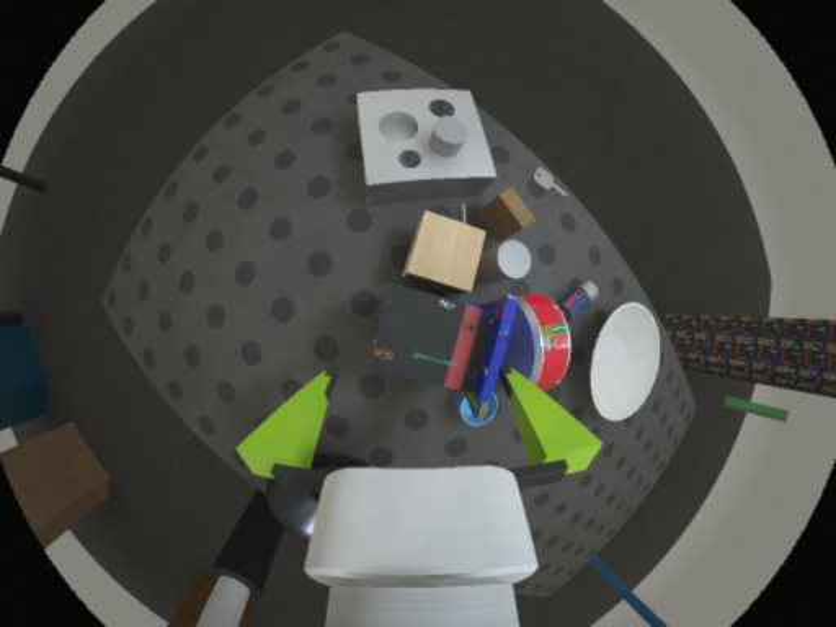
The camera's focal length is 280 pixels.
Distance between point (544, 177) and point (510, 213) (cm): 12 cm
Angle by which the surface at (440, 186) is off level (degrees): 89 degrees
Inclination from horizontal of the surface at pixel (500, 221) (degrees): 90 degrees
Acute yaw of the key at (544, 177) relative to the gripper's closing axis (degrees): 28 degrees
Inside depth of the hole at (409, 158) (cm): 2 cm
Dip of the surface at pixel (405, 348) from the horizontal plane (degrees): 0 degrees
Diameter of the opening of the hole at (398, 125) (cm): 4 cm
